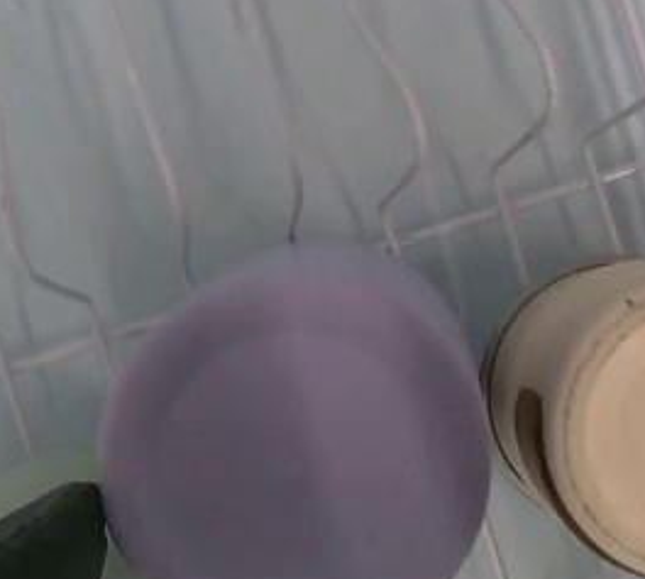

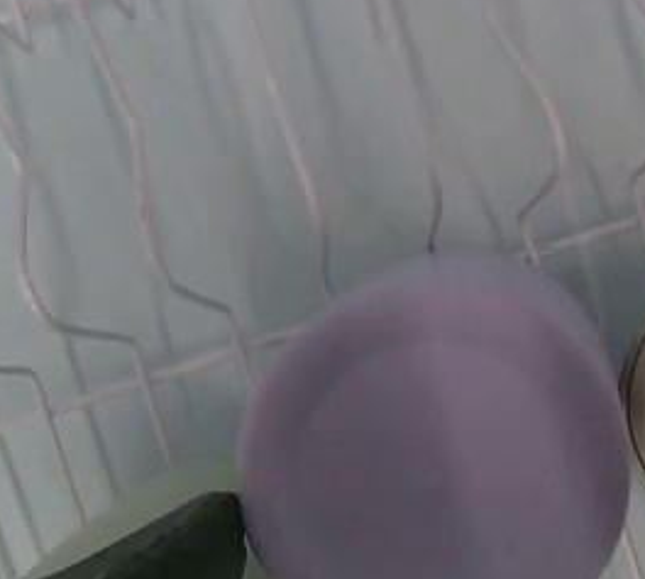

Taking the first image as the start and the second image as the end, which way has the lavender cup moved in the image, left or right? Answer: right
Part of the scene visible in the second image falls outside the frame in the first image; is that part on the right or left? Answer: left
